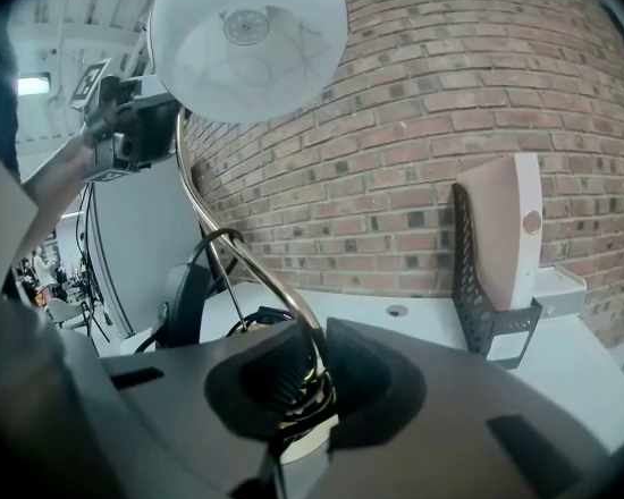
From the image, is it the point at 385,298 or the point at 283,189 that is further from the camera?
the point at 283,189

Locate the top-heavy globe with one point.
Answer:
(249, 28)

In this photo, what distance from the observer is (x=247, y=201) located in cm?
68.5

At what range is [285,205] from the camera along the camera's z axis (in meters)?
0.59

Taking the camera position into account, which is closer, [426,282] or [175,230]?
[426,282]

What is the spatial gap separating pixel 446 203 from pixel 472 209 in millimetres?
110

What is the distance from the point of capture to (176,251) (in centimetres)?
72.5

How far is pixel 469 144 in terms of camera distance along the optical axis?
274 mm

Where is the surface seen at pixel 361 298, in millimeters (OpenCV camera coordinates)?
(154, 157, 519)

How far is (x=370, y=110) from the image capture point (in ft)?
1.20

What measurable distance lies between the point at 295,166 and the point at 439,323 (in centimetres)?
60.5

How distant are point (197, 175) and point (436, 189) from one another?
1137 millimetres

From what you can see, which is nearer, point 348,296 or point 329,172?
point 329,172

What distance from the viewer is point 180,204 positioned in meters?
0.74

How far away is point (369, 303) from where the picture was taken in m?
0.48

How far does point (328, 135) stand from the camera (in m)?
0.44

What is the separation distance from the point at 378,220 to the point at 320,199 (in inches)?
7.43

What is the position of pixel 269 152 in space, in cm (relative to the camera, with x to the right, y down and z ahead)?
(-15.9, -35.3, 56.4)
